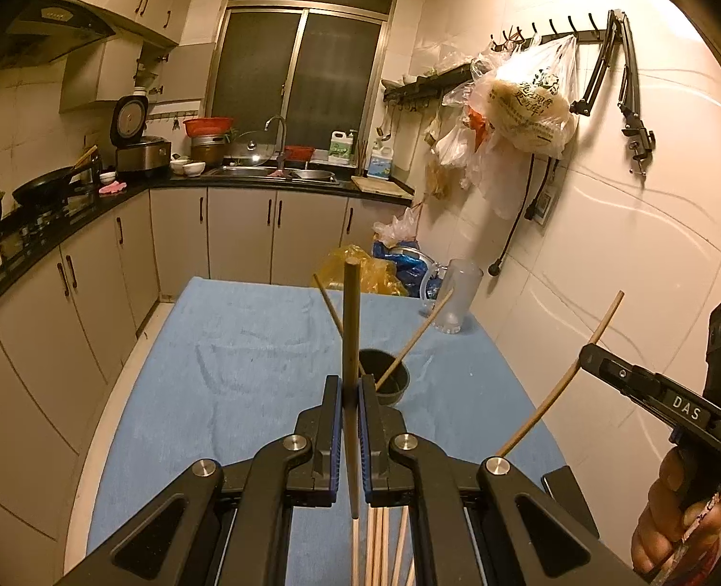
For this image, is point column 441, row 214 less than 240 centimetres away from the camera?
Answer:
yes
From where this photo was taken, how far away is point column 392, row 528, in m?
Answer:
0.263
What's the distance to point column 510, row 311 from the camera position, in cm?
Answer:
76.6
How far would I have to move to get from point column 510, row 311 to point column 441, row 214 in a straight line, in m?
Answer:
0.596
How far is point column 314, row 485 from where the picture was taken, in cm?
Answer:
6.3
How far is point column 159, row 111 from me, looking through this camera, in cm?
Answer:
136.1
